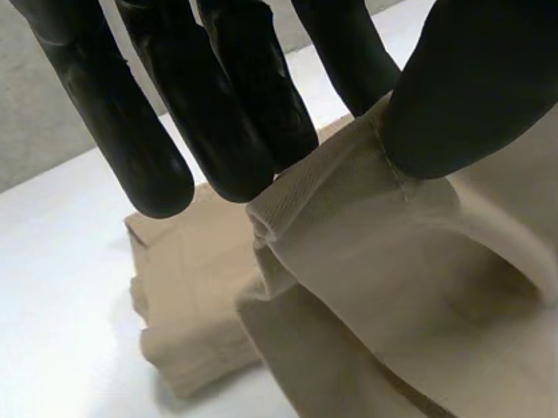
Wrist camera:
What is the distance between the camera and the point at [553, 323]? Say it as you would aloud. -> ten inches
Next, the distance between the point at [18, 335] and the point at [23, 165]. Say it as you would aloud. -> sixteen inches
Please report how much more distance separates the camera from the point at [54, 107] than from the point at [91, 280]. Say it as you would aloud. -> twelve inches
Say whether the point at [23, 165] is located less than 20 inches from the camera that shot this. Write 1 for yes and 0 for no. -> 0
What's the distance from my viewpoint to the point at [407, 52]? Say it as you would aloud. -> twenty-eight inches
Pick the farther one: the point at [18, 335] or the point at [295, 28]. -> the point at [295, 28]
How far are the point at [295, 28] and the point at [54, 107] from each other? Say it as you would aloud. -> sixteen inches
